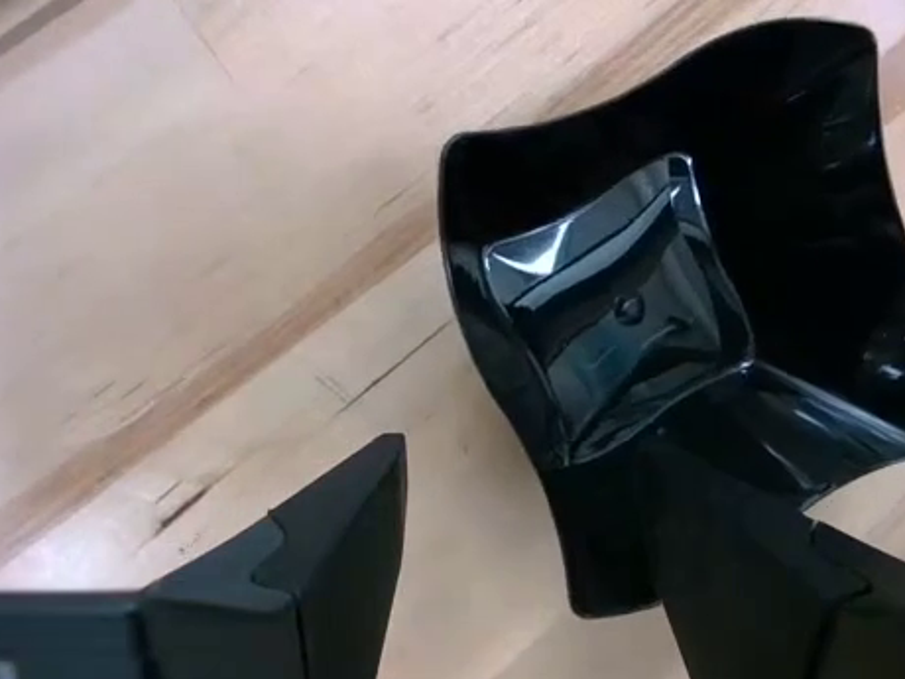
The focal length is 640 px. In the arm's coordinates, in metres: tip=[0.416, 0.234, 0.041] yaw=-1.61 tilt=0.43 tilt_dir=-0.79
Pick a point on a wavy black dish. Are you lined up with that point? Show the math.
Wavy black dish: pixel (689, 296)
Where the gripper would land: (480, 442)
Error right in the image ≈ 0.041 m
Error up in the image ≈ 0.032 m
Image right, in the arm's axes = (cos(yaw), sin(yaw)) = (cos(-1.61), sin(-1.61)) = (-0.039, -0.999)
Image up, in the arm's axes = (-sin(yaw), cos(yaw)) = (0.999, -0.039)
Move = error right * image right + error up * image up = 0.041 * (-0.039, -0.999) + 0.032 * (0.999, -0.039) = (0.030, -0.042) m
Target = tip + move = (0.416, 0.234) + (0.030, -0.042) = (0.446, 0.192) m
Length of the move = sqrt(0.030^2 + (-0.042)^2) = 0.052 m
Lined up (within 0.02 m)? 0.052 >= 0.02, so no
